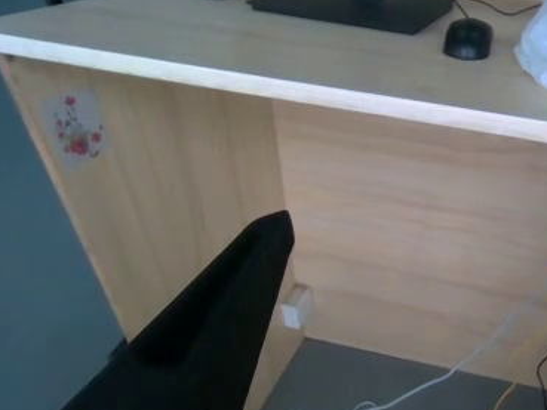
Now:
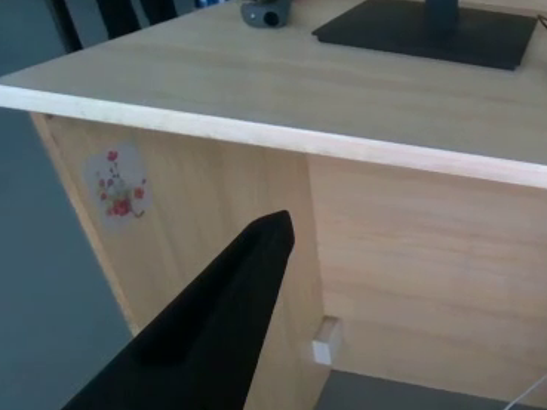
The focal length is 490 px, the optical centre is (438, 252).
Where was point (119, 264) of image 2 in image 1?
[77, 196]
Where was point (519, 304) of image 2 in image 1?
[471, 274]
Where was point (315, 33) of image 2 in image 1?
[249, 2]
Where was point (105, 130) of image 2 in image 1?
[64, 78]
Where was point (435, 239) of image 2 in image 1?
[391, 208]
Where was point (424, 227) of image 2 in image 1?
[381, 197]
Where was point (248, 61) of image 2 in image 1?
[182, 21]
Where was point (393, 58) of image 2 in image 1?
[311, 23]
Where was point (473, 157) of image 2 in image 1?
[332, 89]
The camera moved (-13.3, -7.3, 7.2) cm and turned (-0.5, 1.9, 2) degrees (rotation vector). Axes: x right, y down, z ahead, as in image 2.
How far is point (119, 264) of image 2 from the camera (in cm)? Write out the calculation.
In image 1: (77, 196)
Lens distortion: small
Without the rotation = (77, 196) rotated by (0.5, -1.9, -2) degrees = (49, 203)
Shift in x = 49 - 119 = -70 px
Pixels from centre = 49 - 438 = -389 px
Depth = (focal length × move right - pixels from centre × move ahead) / shift = (490 × (-13.3) - (-389) × 7.2) / (-70) = (-6517 - (-2800.8)) / (-70) = -3716.2 / (-70) = 53.1 cm
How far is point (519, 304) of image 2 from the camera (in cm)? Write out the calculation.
In image 1: (471, 274)
Lens distortion: small
Without the rotation = (471, 274) rotated by (0.5, -1.9, -2) degrees = (455, 269)
Shift in x = 455 - 519 = -64 px
Pixels from centre = 455 - 438 = 17 px
Depth = (focal length × move right - pixels from centre × move ahead) / shift = (490 × (-13.3) - 17 × 7.2) / (-64) = (-6517 - 122.4) / (-64) = -6639.4 / (-64) = 103.7 cm
